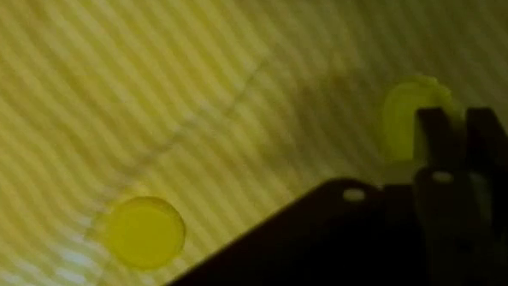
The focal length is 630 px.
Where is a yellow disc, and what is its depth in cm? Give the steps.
Pixel: (144, 228)
Opposite edges: (117, 205), (171, 259)
Apparent size = √((171 - 117)² + (259 - 205)²) = 76 px
Physical size ≈ 3.3 cm
Distance from the camera = focal length × physical size / apparent size = 630 × 3.3 / 76 = 27.4 cm
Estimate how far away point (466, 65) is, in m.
0.255
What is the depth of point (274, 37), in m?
0.249
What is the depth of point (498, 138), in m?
0.148
